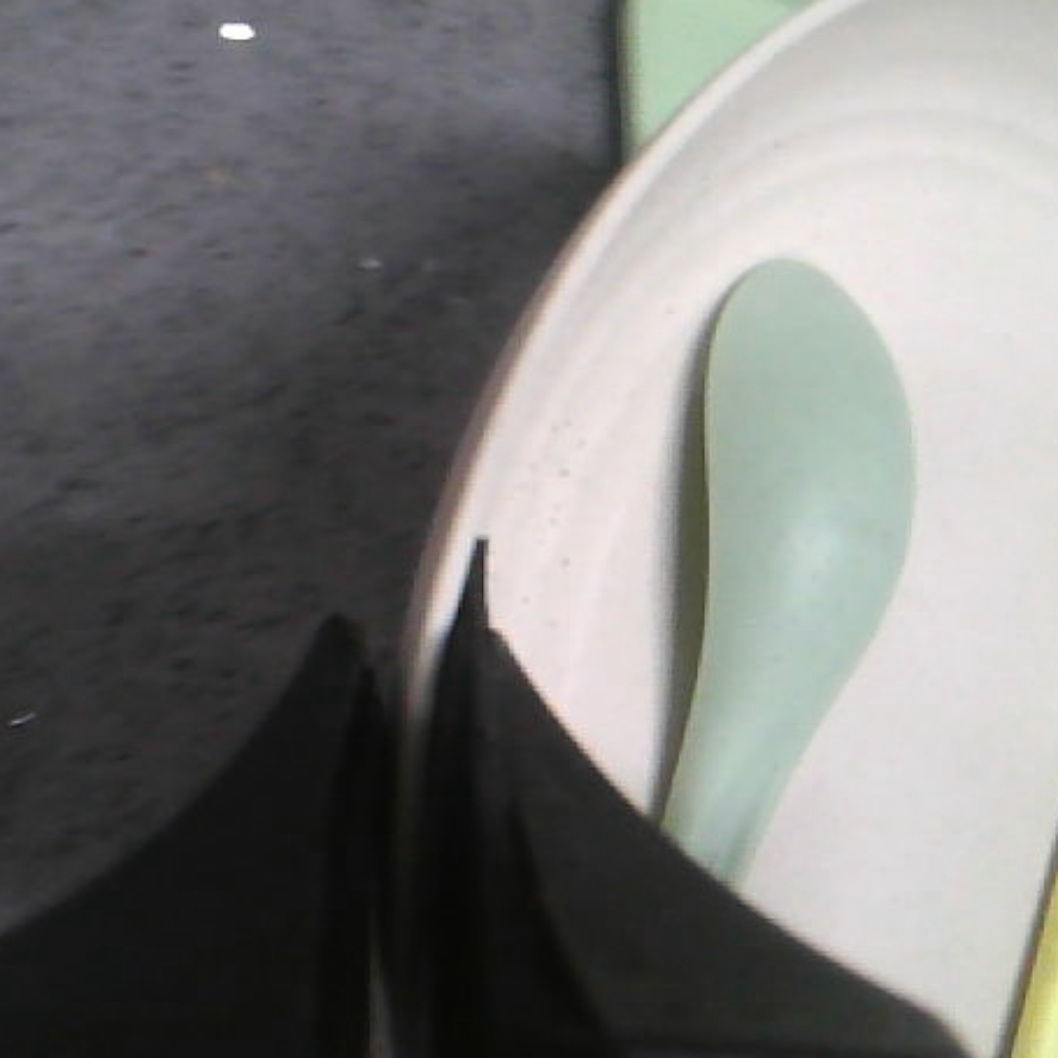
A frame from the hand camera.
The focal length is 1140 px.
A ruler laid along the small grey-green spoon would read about 0.083 m.
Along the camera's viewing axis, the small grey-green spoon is 0.179 m out.
